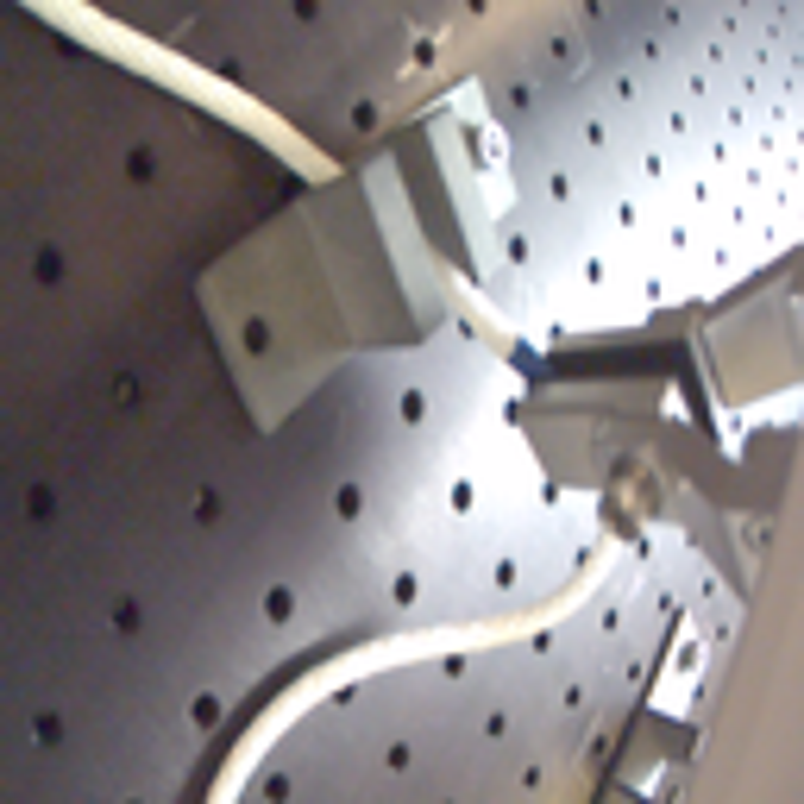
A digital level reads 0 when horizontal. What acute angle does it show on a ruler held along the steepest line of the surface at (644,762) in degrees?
7 degrees.
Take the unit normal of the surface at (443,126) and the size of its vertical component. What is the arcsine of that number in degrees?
89 degrees.
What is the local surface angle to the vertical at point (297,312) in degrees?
90 degrees.
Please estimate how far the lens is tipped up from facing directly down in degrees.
35 degrees.
